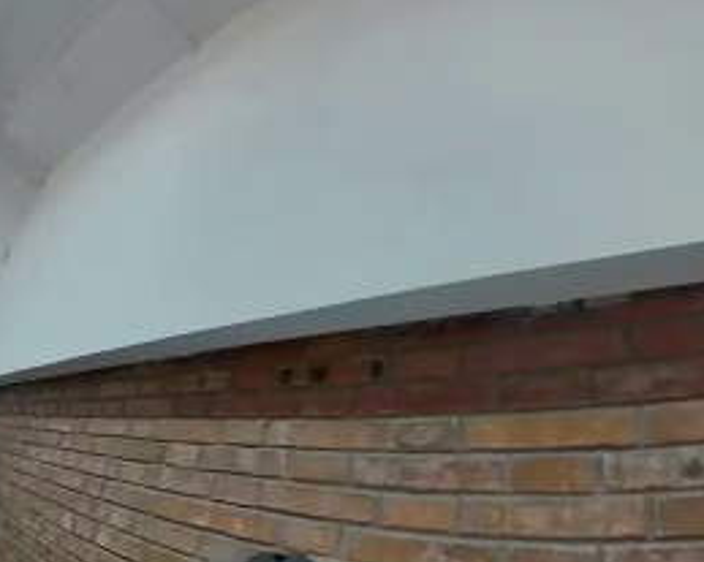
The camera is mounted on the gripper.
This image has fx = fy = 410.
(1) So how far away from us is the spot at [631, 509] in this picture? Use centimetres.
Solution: 40.8
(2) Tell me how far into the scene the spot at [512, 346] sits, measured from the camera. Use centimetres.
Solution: 59.4
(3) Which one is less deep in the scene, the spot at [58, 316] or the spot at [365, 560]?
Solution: spot at [365, 560]
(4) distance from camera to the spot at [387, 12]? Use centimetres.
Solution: 103.7
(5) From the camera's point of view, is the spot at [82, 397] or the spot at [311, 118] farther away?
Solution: spot at [82, 397]
